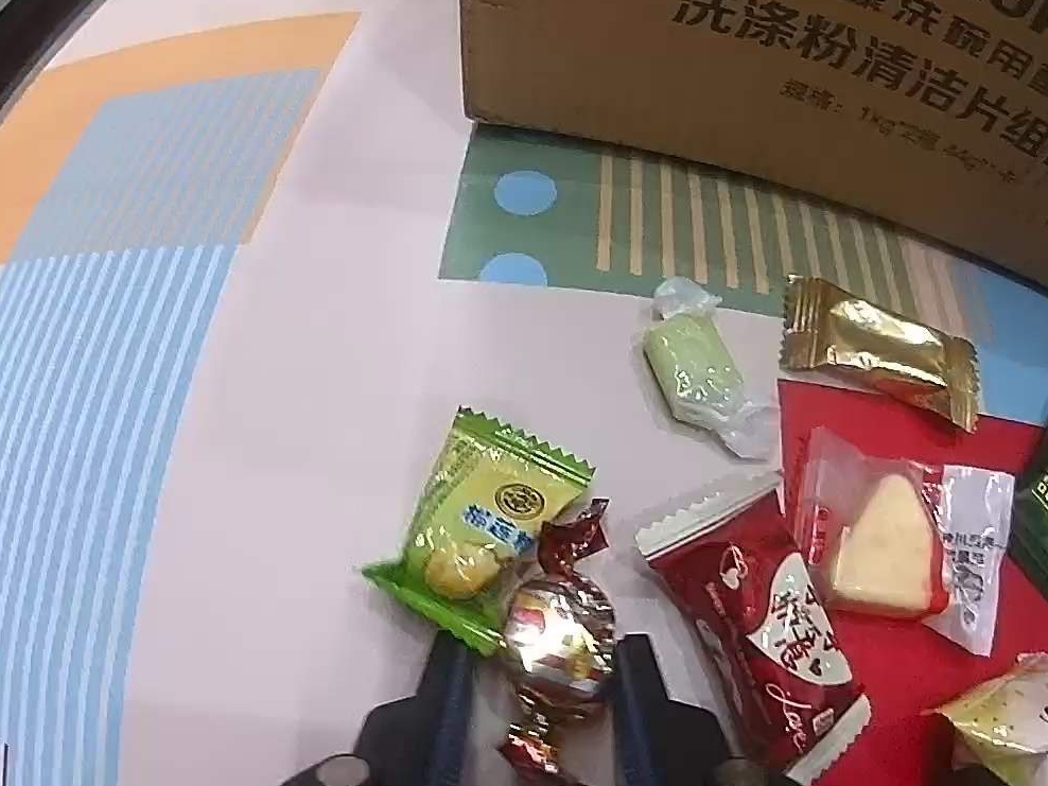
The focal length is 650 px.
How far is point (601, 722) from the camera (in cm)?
12.5
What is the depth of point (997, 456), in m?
0.148
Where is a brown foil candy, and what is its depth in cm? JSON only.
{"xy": [928, 367], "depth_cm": 14.2}
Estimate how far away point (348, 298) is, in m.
0.154
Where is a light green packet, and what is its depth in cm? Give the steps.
Location: (498, 482)
Opposite edges: (425, 616), (533, 436)
Apparent span = sqrt((533 - 425)**2 + (616 - 436)**2) = 210 px
Real span ~ 4.3 cm
Distance = focal length * real span / apparent span = 650 * 4.3 / 210 = 13.3 cm
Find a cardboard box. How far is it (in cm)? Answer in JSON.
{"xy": [952, 3], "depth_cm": 9.1}
